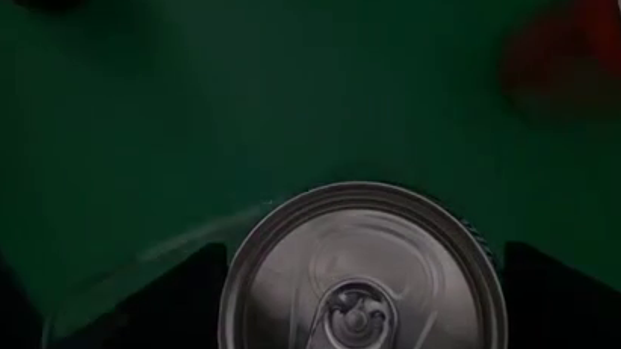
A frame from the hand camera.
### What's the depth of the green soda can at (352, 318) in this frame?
around 0.093 m

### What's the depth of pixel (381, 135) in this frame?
around 0.305 m

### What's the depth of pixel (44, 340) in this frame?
around 0.320 m

